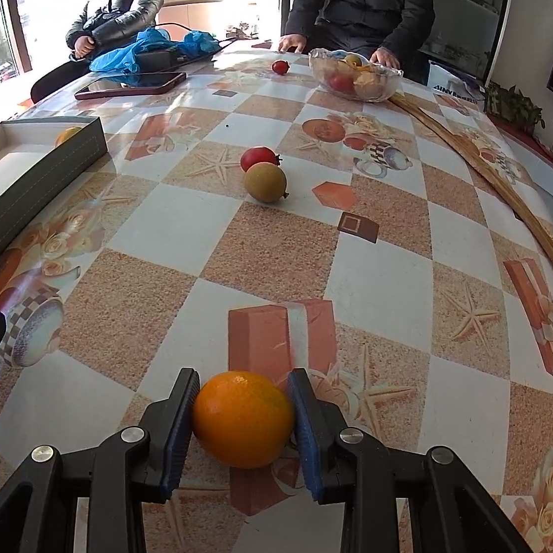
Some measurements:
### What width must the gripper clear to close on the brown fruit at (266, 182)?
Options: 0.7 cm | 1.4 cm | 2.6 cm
2.6 cm

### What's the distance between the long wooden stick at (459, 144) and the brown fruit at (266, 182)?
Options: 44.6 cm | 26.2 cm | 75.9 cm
26.2 cm

